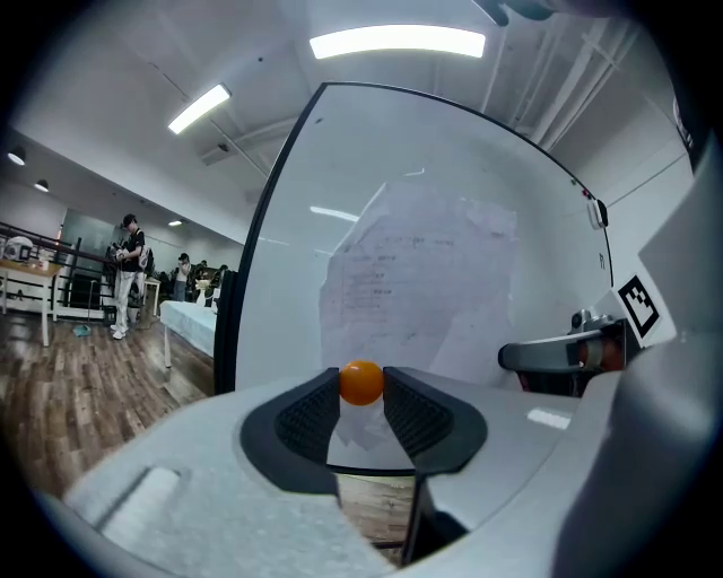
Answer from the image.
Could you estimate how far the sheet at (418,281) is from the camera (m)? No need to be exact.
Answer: 0.25
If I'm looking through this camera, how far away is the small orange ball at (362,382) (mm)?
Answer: 100
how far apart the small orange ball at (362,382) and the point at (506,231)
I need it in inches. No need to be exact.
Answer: 15
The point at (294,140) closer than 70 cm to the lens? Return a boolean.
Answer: true
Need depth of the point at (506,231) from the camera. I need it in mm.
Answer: 274
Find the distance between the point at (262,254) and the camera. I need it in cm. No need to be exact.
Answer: 26
